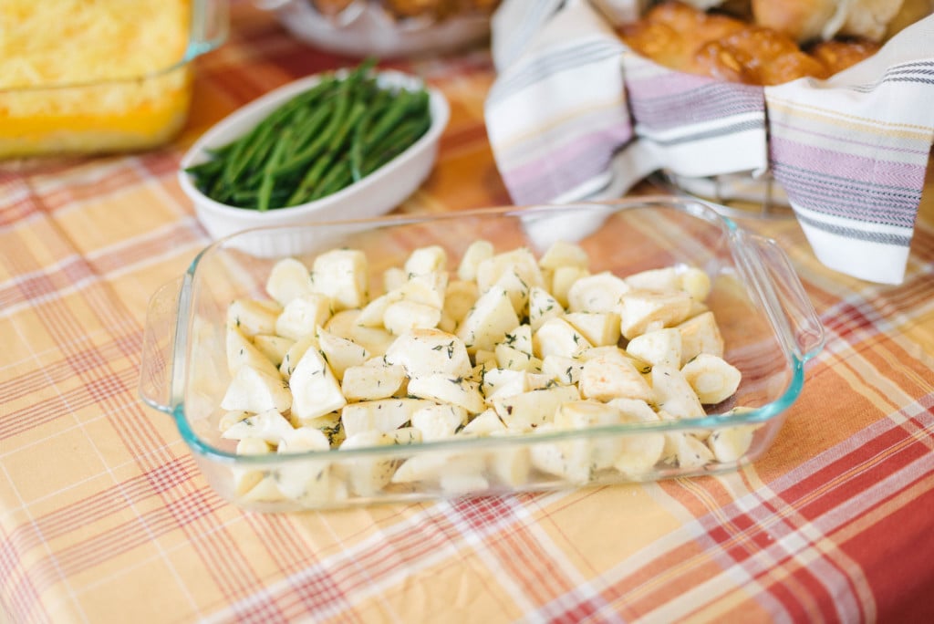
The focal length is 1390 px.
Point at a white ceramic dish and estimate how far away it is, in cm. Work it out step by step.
Pixel: (334, 203)
Edge pixels: (182, 189), (436, 148)
Size in pixels = sqrt((436 - 182)^2 + (189 - 148)^2) = 257 px
True size: about 16.2 cm
Depth = focal length * true size / size in pixels = 1390 * 16.2 / 257 = 87.6 cm
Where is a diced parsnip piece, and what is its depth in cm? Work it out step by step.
Pixel: (439, 468)
Edge pixels: (396, 471), (482, 465)
Size in pixels = sqrt((482 - 396)^2 + (471 - 465)^2) = 86 px
True size: about 4.0 cm
Depth = focal length * true size / size in pixels = 1390 * 4.0 / 86 = 64.7 cm
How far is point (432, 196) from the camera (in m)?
0.918
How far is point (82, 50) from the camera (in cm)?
88.7
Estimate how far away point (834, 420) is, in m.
0.720
